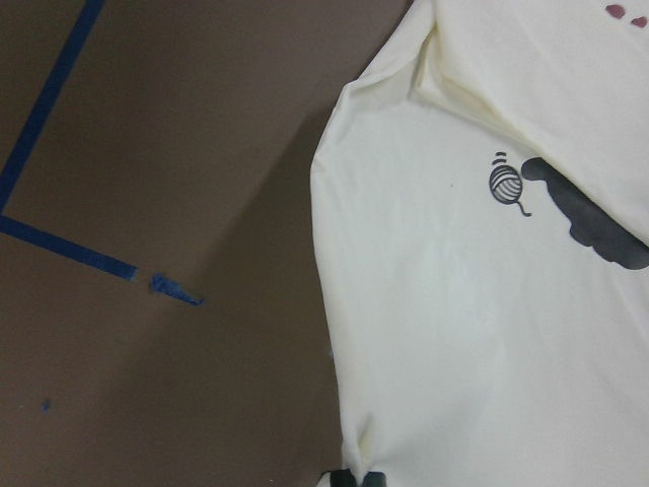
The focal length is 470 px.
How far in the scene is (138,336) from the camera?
12.28 inches

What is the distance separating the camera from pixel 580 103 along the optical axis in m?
0.381

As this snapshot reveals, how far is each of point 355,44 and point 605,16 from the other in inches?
8.58

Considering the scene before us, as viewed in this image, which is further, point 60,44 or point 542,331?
point 542,331

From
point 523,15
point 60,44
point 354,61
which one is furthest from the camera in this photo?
point 523,15

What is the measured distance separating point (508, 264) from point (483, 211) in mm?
45

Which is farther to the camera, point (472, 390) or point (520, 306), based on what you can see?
point (520, 306)

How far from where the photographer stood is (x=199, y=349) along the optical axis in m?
0.321

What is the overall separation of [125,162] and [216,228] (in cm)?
7.3

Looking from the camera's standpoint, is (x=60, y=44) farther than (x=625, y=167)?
No

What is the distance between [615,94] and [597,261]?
0.456 ft

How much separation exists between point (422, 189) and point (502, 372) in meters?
0.147

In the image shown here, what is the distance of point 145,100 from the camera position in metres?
0.313

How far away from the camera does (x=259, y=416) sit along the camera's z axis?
332mm

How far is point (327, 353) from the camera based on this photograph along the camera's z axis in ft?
1.121

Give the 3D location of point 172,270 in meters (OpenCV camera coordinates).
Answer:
(-0.102, 0.016, 0.318)

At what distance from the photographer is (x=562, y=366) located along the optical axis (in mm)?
364

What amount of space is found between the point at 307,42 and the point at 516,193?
0.197m

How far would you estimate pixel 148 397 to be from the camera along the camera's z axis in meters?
0.314

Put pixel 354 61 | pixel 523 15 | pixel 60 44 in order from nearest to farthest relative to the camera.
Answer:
1. pixel 60 44
2. pixel 354 61
3. pixel 523 15

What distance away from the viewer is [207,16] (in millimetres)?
321

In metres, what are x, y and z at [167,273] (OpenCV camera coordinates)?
(-0.106, 0.018, 0.317)

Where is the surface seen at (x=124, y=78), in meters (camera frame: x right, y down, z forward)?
(-0.132, -0.110, 0.310)
